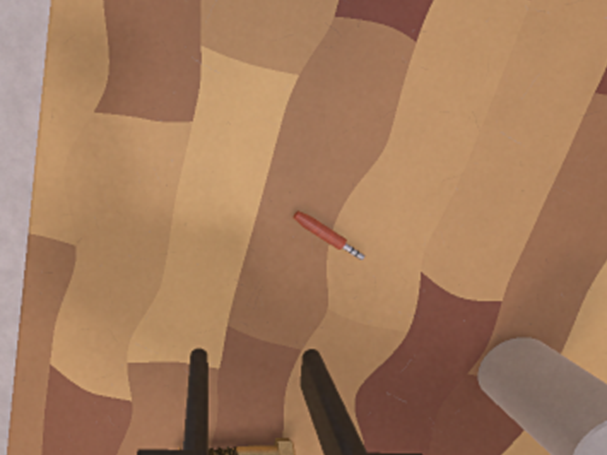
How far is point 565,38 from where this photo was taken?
0.786 ft

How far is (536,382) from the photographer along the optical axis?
245 mm

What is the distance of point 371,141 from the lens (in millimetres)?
228

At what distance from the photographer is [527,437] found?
300 millimetres

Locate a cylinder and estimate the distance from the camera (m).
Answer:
(577, 416), 0.222 m

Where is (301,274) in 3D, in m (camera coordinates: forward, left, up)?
(0.237, 0.005, -0.027)

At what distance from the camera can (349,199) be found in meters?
0.233

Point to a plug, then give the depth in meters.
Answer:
(325,233), 0.227 meters

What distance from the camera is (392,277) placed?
250 mm

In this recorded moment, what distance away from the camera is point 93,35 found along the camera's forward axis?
0.598 ft

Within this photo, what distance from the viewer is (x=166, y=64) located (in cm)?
19.4
